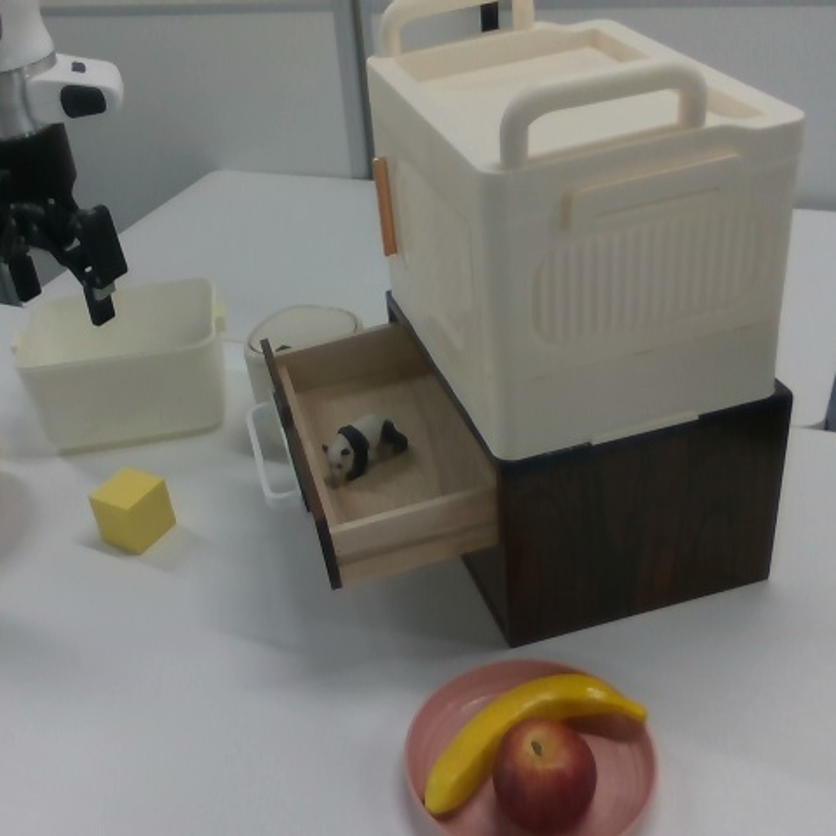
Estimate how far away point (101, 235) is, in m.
0.84
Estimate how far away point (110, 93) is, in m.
0.79
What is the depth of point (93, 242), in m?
0.83
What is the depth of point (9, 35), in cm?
74.9
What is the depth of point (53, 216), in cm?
83.7
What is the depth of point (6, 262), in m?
0.91
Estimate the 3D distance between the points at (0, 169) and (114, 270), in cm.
11.4
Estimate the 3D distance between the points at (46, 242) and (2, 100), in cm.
12.4
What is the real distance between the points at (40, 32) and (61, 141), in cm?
8.2
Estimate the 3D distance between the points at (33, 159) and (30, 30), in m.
0.09
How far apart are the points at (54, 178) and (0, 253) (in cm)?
11.9
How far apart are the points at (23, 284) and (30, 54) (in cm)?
22.4
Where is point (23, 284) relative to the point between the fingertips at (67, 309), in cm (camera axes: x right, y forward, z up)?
-4.0, 0.9, 2.2
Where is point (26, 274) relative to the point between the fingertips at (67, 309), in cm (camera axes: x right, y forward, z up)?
-3.7, 0.9, 3.1
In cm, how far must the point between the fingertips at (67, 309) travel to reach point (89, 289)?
6.1
